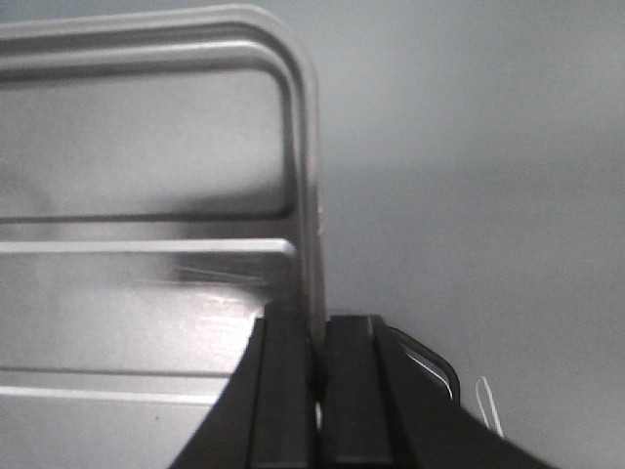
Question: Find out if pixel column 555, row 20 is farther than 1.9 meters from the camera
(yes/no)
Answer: No.

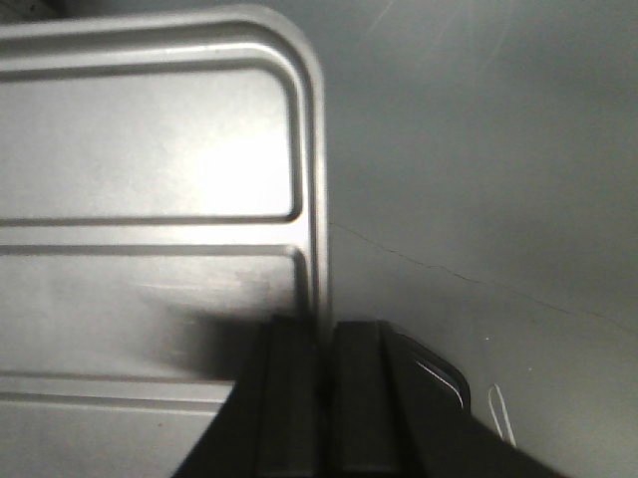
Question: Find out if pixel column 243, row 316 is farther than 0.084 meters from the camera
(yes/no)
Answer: Yes.

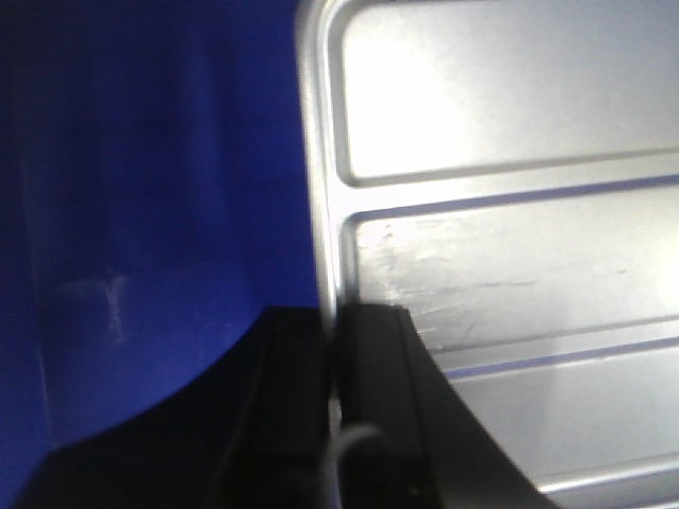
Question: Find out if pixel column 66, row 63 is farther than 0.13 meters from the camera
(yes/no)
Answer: Yes.

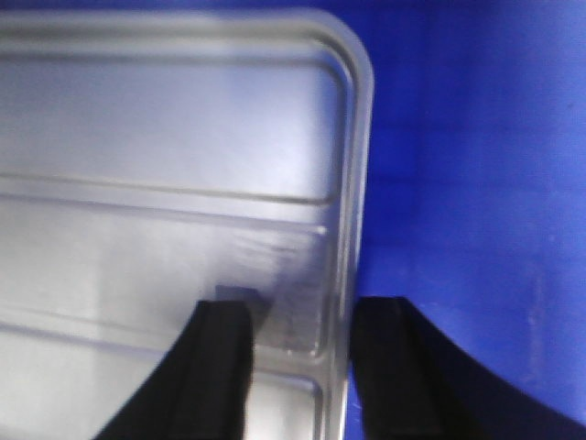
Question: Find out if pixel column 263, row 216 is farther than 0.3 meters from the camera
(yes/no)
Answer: No.

